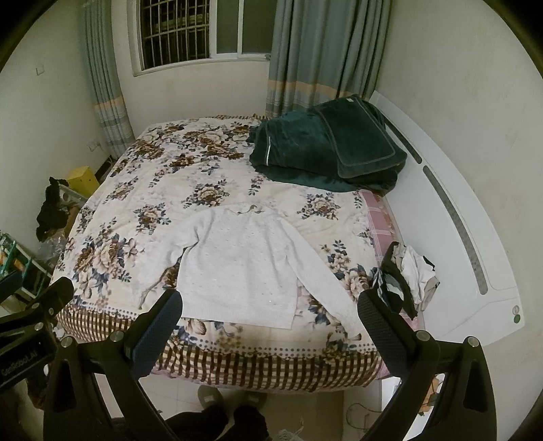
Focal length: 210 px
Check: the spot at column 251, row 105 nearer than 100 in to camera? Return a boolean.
True

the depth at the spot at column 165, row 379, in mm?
809 mm

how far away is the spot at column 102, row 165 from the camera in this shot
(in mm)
1754 mm

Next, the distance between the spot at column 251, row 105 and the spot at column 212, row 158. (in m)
0.860 m

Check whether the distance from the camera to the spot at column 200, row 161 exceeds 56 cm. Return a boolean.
True

